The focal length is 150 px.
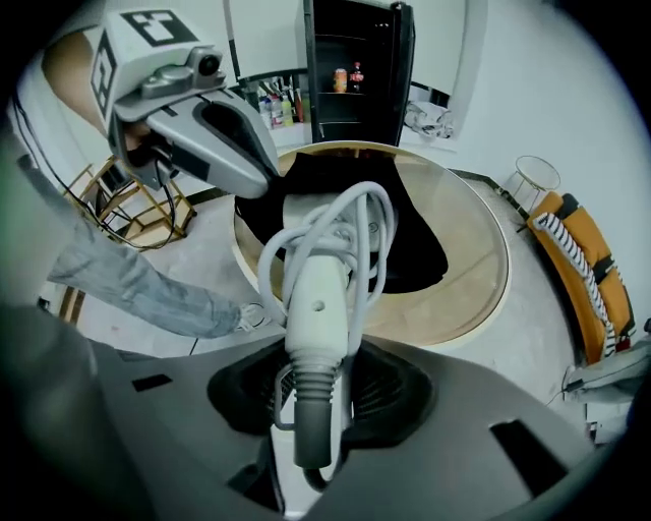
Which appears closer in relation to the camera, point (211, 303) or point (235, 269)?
point (211, 303)

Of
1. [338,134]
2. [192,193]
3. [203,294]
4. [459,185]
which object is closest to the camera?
[459,185]

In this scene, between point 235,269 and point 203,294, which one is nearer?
point 203,294

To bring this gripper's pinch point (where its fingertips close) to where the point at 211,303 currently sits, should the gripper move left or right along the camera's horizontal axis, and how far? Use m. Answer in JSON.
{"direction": "left", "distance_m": 0.364}

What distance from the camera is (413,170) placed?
427 mm

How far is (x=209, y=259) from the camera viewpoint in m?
0.748

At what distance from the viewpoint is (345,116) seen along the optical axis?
66.8cm

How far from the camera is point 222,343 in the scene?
50.9 centimetres

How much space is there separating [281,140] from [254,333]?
3.859 ft

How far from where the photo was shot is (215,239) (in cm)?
82.3

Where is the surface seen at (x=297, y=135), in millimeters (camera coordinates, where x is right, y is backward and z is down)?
(-181, -916, -846)

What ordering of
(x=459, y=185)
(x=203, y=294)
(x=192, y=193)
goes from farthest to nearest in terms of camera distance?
1. (x=192, y=193)
2. (x=203, y=294)
3. (x=459, y=185)

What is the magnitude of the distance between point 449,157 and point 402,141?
1.987 feet

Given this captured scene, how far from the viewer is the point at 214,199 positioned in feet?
3.423

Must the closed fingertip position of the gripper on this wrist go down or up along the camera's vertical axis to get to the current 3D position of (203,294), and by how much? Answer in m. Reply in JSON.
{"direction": "down", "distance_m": 0.074}

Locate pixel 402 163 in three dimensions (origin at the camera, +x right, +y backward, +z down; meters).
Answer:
(0.272, -0.449, -0.318)

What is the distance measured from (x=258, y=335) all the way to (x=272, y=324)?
71mm

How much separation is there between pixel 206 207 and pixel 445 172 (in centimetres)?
142.7

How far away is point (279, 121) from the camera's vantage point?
2.870 feet

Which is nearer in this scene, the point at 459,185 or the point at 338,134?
the point at 459,185

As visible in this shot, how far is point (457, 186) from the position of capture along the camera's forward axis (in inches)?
13.06

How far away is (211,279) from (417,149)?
5.787ft

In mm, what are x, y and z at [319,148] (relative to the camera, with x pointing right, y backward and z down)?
(-11, -456, -363)

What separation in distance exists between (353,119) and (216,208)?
1086 millimetres

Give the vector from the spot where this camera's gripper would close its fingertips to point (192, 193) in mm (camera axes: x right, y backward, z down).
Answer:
(-1045, -863, -553)

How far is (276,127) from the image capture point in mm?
897

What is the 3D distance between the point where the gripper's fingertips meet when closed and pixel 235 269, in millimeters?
751
